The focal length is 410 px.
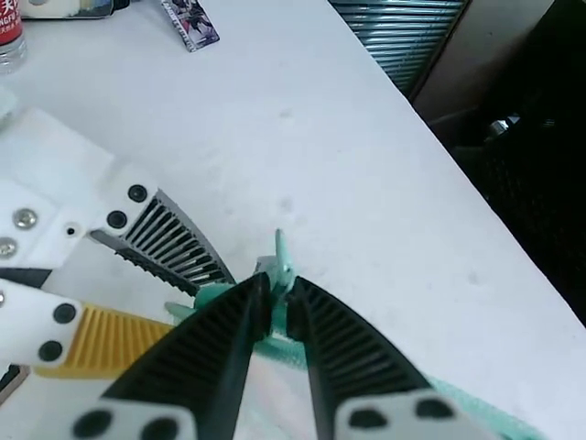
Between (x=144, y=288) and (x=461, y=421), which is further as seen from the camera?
(x=144, y=288)

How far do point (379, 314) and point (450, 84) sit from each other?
112.8 centimetres

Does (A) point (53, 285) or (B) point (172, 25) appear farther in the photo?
(B) point (172, 25)

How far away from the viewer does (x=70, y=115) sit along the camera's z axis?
14.05 inches

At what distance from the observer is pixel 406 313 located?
1.261 feet

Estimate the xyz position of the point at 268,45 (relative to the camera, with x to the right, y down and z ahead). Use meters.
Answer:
(-0.039, -0.203, 0.481)

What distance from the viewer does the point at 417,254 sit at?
1.378ft

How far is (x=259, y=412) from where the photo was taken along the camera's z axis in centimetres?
30.3

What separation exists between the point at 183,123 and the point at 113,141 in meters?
0.065

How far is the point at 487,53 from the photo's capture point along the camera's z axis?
1.244 meters

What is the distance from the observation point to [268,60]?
470 mm

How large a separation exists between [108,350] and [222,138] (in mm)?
286

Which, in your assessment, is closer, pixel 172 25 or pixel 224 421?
pixel 224 421

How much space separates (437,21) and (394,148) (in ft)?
2.396

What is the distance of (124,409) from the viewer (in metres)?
0.074

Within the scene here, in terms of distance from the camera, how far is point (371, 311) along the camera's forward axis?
1.222 feet

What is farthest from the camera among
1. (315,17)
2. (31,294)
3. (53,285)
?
(315,17)

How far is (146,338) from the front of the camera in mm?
153

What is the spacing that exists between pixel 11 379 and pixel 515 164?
2.755 feet

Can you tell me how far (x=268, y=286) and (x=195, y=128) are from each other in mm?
297

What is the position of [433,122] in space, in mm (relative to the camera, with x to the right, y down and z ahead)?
(472, -352, 1491)

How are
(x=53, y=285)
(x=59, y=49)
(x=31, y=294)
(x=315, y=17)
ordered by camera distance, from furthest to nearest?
1. (x=315, y=17)
2. (x=59, y=49)
3. (x=53, y=285)
4. (x=31, y=294)

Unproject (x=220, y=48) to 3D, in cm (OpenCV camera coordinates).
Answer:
(-9.0, -18.8, 45.3)
